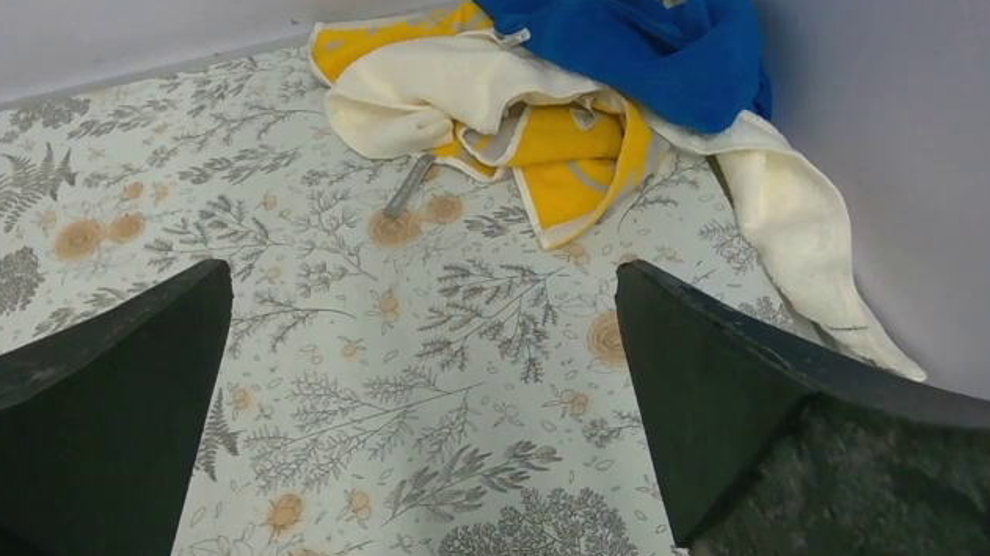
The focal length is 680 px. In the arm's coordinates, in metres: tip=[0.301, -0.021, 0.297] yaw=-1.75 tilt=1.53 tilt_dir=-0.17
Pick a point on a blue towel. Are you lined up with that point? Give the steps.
Blue towel: at (675, 55)
Where the gripper would land if lowered vertically: (497, 538)
Error right in the picture ≈ 0.146 m
Error up in the picture ≈ 0.293 m
Picture right, in the arm's axes = (cos(yaw), sin(yaw)) = (cos(-1.75), sin(-1.75)) = (-0.178, -0.984)
Picture up, in the arm's axes = (-sin(yaw), cos(yaw)) = (0.984, -0.178)
Move = error right · picture right + error up · picture up = 0.146 · (-0.178, -0.984) + 0.293 · (0.984, -0.178) = (0.262, -0.196) m
New position = tip + move = (0.301, -0.021) + (0.262, -0.196) = (0.563, -0.217) m
Distance to move = √(0.262² + (-0.196)²) = 0.327 m
Lined up (within 0.02 m)? 0.327 ≥ 0.02, so no
